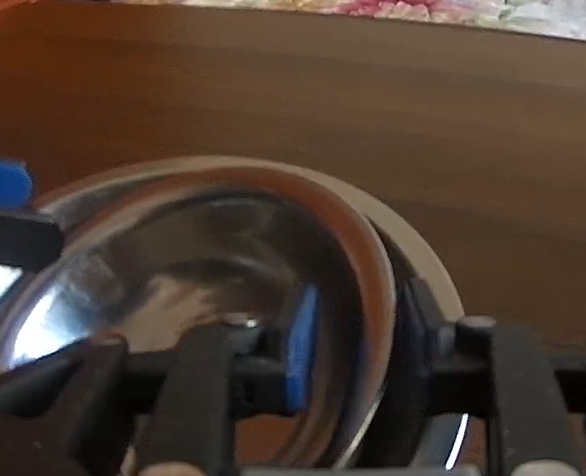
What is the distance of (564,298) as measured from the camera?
0.24 metres

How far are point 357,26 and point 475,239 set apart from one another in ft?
0.79

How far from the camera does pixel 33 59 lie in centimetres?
48.0

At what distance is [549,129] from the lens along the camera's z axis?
32.8 cm

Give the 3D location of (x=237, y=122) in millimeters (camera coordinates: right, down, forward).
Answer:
(-33, -67, 369)

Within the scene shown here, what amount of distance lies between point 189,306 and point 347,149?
0.17 meters

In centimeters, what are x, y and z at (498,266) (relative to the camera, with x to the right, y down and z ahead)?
(8.6, 1.3, 25.9)

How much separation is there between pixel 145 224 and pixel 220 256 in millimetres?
25

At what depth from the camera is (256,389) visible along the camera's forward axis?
9.4cm

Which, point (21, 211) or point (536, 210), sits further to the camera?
point (536, 210)

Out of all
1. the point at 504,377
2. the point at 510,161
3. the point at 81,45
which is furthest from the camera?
the point at 81,45

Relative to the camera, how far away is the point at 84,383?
0.08 meters

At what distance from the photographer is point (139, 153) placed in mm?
355

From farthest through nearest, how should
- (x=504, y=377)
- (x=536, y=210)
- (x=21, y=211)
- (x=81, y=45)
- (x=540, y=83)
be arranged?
(x=81, y=45) → (x=540, y=83) → (x=536, y=210) → (x=21, y=211) → (x=504, y=377)

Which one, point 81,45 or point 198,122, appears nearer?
point 198,122

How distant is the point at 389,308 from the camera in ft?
0.44

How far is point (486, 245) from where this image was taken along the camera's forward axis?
0.882 feet

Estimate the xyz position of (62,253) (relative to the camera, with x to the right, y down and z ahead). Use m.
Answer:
(-0.068, 0.006, 0.180)

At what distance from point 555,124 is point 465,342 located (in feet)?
0.91

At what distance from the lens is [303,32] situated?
0.45 m

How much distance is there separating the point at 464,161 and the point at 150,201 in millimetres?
184

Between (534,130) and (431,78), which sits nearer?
(534,130)

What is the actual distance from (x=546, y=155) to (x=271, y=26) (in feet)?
0.82
